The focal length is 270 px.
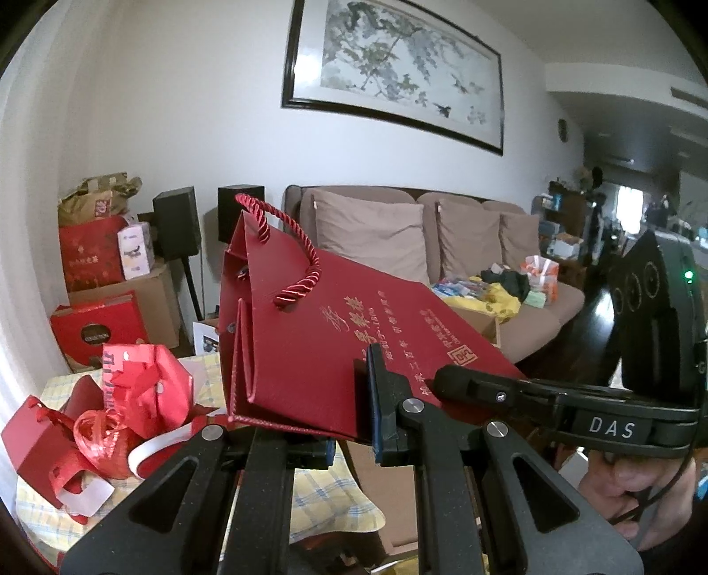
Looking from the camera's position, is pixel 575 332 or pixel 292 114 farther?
pixel 575 332

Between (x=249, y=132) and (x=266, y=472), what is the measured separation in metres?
1.269

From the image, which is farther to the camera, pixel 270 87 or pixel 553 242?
pixel 553 242

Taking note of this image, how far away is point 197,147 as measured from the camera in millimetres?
920

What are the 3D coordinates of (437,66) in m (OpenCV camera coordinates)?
(0.548, -1.391, 1.255)

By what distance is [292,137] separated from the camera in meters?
1.102

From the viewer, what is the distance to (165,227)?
737 mm

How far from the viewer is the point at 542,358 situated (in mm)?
1438

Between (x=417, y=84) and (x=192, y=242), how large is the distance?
4.791ft

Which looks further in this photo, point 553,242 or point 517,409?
point 553,242

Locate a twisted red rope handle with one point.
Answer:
(314, 264)

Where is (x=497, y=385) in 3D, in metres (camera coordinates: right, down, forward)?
(0.068, 0.047, 0.109)

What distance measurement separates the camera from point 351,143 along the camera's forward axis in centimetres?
123.6

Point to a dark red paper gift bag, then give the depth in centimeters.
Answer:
(309,336), 9.9 centimeters

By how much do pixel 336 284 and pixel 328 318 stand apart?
0.127 feet

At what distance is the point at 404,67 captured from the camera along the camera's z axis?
118.2cm

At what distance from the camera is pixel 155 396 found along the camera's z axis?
30.4cm

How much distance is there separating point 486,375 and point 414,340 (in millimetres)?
51

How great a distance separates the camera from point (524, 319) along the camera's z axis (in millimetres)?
1100

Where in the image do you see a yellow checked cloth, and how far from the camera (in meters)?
(327,500), 0.257 meters
